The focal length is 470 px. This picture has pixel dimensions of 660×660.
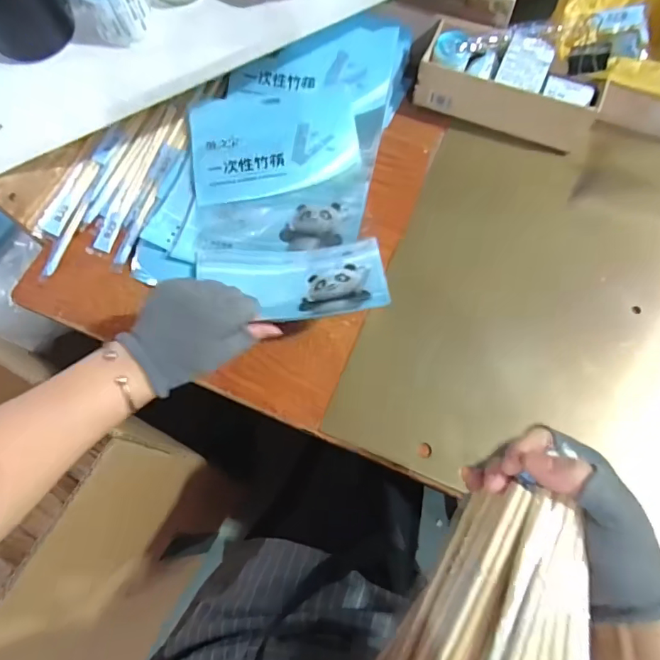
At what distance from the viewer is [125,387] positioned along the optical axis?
0.35 metres

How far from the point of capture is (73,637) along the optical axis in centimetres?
49.3

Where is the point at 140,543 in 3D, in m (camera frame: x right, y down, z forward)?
(-0.230, 0.260, 0.569)

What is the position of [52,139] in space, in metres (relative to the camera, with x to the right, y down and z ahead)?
(-0.282, -0.193, 0.474)

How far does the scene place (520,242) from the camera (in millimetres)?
561

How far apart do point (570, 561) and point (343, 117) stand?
49.9cm

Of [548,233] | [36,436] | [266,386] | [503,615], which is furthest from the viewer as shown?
[548,233]

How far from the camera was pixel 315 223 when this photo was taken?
524 millimetres

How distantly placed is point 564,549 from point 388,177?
0.49 m

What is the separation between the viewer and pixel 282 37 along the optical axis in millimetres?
511

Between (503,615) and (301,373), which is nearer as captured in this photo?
(503,615)

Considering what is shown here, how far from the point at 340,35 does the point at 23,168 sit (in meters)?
0.39

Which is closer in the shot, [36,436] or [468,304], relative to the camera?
[36,436]

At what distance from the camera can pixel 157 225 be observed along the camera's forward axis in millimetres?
524

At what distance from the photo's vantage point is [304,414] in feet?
1.57

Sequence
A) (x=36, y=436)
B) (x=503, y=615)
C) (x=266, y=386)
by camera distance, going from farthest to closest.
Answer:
(x=266, y=386)
(x=36, y=436)
(x=503, y=615)

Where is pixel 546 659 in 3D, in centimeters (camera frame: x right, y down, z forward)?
(11.5, 17.4, 24.7)

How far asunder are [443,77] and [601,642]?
0.56 m

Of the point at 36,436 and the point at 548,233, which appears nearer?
the point at 36,436

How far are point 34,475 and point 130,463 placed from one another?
26.3 cm

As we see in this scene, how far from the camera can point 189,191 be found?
21.45 inches

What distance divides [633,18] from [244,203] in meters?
0.48

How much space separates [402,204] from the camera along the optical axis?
0.62 meters
